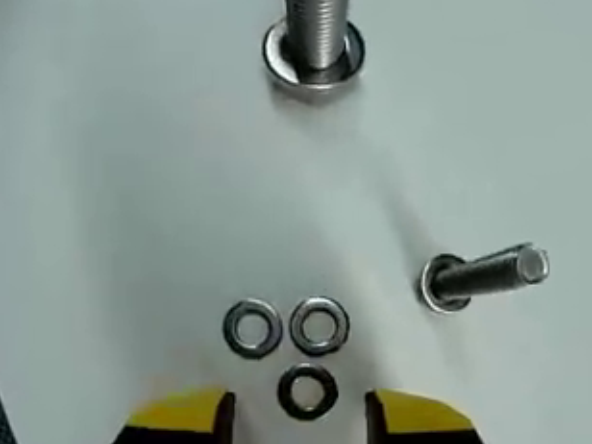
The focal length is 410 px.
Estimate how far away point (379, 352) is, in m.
0.128
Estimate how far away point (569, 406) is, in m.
0.117
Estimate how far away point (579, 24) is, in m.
0.157
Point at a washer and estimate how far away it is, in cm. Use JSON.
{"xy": [314, 306], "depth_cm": 13.2}
